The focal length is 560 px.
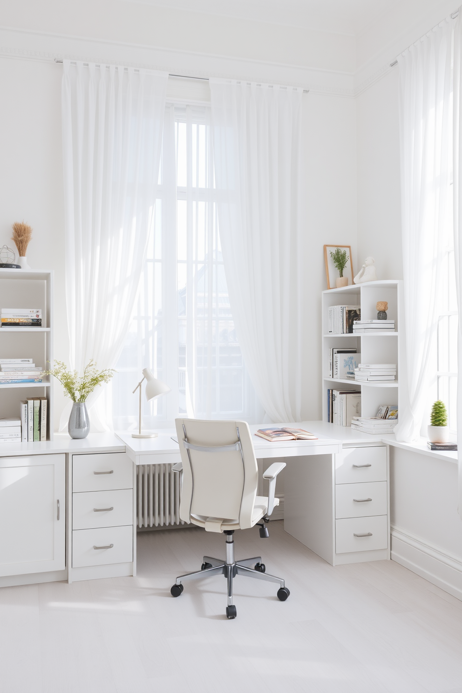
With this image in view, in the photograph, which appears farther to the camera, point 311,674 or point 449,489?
point 449,489

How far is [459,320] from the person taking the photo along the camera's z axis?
2.70m

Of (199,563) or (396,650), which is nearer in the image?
(396,650)

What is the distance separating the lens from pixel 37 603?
2709 mm

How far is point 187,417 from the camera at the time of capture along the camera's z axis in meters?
3.75

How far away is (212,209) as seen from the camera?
3.77 meters

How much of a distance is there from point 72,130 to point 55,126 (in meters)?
0.13

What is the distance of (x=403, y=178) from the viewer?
329 centimetres

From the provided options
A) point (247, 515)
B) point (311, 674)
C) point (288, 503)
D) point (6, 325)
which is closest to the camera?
point (311, 674)

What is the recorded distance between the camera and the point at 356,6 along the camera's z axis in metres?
3.76

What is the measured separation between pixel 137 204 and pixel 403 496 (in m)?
2.41

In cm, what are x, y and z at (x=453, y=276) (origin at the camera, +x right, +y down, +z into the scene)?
(127, -40, 318)

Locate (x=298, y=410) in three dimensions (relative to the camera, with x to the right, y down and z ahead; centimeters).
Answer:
(47, 45, 388)

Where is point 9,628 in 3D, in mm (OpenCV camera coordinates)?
(-977, 1241, 2451)

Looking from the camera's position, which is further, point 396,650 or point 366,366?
point 366,366

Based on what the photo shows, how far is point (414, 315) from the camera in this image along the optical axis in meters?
3.17

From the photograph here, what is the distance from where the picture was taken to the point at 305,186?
403cm

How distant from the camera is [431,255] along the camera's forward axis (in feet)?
10.2

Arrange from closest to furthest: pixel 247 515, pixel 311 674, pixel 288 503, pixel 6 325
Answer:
pixel 311 674
pixel 247 515
pixel 6 325
pixel 288 503

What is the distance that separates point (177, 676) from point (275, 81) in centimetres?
363

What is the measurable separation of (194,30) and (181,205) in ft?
3.83

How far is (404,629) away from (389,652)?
218 mm

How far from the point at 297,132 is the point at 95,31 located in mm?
1470
